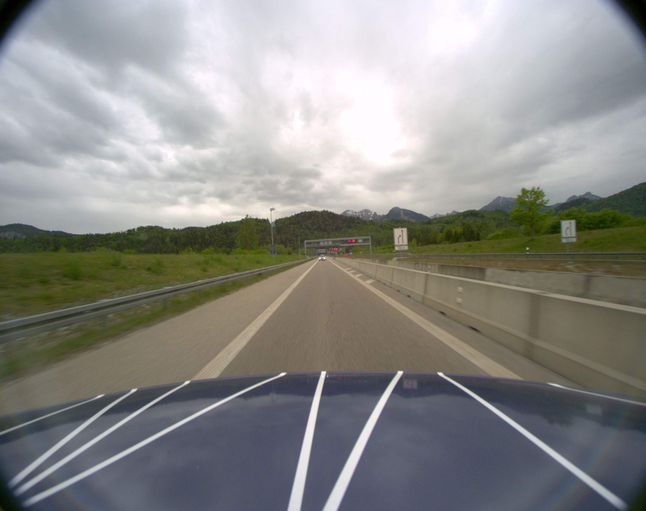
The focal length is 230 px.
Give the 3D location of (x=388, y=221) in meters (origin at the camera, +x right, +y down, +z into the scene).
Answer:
(6.01, -3.44, 21.20)

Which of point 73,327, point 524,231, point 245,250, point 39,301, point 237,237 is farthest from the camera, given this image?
point 237,237

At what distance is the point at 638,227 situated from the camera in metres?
21.0

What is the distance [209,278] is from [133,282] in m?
5.31

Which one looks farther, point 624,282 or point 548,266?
point 548,266

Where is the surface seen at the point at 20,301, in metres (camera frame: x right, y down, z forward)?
(-9.35, 1.34, 6.98)

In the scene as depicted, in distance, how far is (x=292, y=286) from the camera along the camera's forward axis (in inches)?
503

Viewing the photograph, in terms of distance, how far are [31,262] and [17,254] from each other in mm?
1110

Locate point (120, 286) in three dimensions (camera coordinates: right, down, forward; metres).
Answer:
(-9.38, 1.30, 10.43)

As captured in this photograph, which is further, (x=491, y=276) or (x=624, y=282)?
(x=491, y=276)

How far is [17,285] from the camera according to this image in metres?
7.92

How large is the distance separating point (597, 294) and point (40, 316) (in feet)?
49.2

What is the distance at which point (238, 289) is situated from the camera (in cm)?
1194

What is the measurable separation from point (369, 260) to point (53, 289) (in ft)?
96.4

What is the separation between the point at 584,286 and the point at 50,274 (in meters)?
18.4

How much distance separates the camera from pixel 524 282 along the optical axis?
290 inches

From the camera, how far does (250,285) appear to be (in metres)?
13.6

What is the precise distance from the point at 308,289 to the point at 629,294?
9.84 m

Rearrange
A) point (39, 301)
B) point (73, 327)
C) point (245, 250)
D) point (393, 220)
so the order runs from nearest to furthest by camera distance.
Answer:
point (73, 327)
point (39, 301)
point (393, 220)
point (245, 250)

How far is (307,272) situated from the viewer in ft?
74.4

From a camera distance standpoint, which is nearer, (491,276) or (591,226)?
(491,276)

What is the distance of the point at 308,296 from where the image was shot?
30.8 feet

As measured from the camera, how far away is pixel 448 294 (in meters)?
5.30
